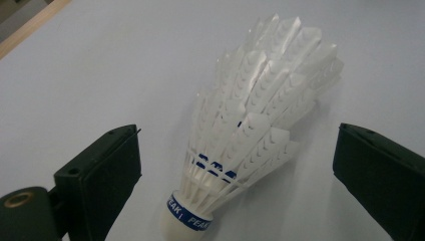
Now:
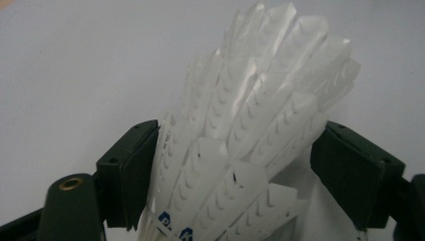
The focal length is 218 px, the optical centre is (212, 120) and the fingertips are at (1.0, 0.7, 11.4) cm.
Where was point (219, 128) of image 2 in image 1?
[241, 97]
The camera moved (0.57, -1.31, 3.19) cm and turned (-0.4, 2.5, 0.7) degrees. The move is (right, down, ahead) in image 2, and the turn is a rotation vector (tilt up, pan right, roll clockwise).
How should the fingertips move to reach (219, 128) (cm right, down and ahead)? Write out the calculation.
Match in image 1: (241, 97)
Lens distortion: small
Without the rotation = (241, 97) rotated by (0.4, -2.5, -0.7) degrees = (231, 95)
Disparity in y = 95 - 128 = -33 px
Pixels from centre = 95 - 120 = -25 px
Depth = (focal length × move down - pixels from centre × move ahead) / disparity = (218 × (-1.31) - (-25) × 3.19) / (-33) = (-285.58 - (-79.75)) / (-33) = -205.83 / (-33) = 6.2 cm
Right of the camera = (x - centre x) × depth / focal length = (219 - 212) × 6.2 / 218 = 0.2 cm
Down from the camera = (y - centre y) × depth / focal length = (128 - 120) × 6.2 / 218 = 0.2 cm
Offset = (right, down, depth) - fingertips = (0.2, 0.2, 6.2) - (1.0, 0.7, 11.4) = (-0.8, -0.5, -5.2) cm
Between the fingers? no
